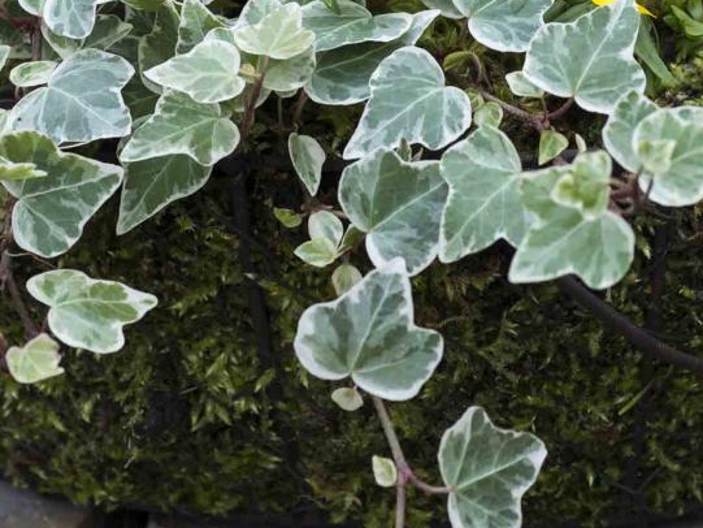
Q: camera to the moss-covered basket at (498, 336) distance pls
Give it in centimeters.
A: 55.3
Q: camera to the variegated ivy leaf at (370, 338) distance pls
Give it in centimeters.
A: 52.7
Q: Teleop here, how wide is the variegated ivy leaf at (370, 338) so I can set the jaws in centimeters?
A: 3.2
